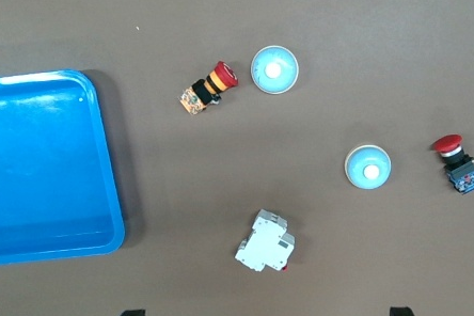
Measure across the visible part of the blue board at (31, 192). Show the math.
Physical size: about 25.9 cm
Endpoints: (19, 76), (38, 259)
Size in pixels = sqrt((38 - 19)^2 + (259 - 76)^2) = 184 px
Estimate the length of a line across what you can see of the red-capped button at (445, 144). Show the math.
Physical size: about 3.9 cm
Endpoints: (435, 150), (461, 136)
Size in pixels = sqrt((461 - 435)^2 + (150 - 136)^2) = 30 px
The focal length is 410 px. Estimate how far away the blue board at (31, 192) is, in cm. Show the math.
Depth = focal length * physical size / size in pixels = 410 * 25.9 / 184 = 57.7 cm
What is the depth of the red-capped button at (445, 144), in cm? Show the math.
Depth = focal length * physical size / size in pixels = 410 * 3.9 / 30 = 53.3 cm
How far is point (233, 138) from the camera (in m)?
0.590
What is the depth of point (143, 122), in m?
0.586
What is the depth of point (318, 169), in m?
0.597
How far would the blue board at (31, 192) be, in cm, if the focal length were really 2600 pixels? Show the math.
Depth = focal length * physical size / size in pixels = 2600 * 25.9 / 184 = 366.0 cm
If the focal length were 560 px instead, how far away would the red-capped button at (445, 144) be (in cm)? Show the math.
Depth = focal length * physical size / size in pixels = 560 * 3.9 / 30 = 72.8 cm
